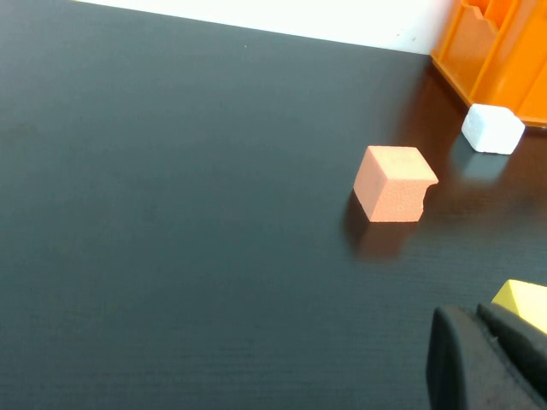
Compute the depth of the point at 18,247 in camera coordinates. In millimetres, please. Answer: approx. 273 mm
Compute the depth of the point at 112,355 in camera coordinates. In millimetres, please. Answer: approx. 236 mm
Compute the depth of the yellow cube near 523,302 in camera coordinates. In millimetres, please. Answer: approx. 266 mm
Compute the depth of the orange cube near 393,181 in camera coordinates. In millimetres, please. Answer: approx. 325 mm
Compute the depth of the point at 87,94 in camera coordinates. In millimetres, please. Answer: approx. 399 mm
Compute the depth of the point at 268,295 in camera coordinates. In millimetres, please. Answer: approx. 280 mm
